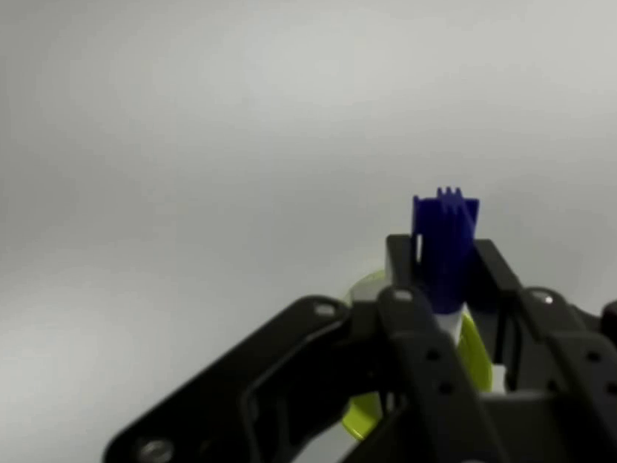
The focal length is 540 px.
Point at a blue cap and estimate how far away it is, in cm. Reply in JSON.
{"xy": [443, 213], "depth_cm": 15.8}
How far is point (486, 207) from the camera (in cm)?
36.8
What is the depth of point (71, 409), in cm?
38.3
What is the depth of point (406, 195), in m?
0.369
